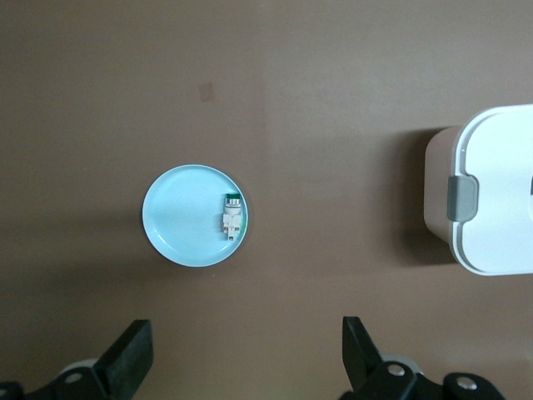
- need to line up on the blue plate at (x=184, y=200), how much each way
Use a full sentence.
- The in-plane displacement between the gripper axis and the blue plate amounts to 5.6 inches left and 1.2 inches up.
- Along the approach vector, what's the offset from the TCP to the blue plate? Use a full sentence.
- Ignoring sideways offset, the blue plate is ahead of the fingertips along the gripper's pointing direction by 16.5 inches.
